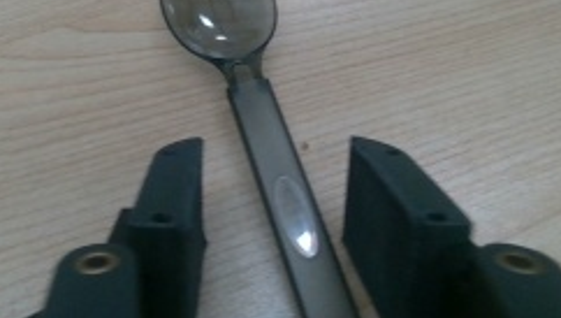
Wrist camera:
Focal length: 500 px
(1) Is the surface at (x=483, y=17) nearer the camera than the dark translucent plastic spork @ (x=277, y=154), or is it the reverse?
Solution: the dark translucent plastic spork @ (x=277, y=154)
(2) How much extra depth does the surface at (x=476, y=133) have over the surface at (x=207, y=256)?
Solution: 22 mm
(3) i need the depth for the surface at (x=501, y=142)
Solution: 129 mm
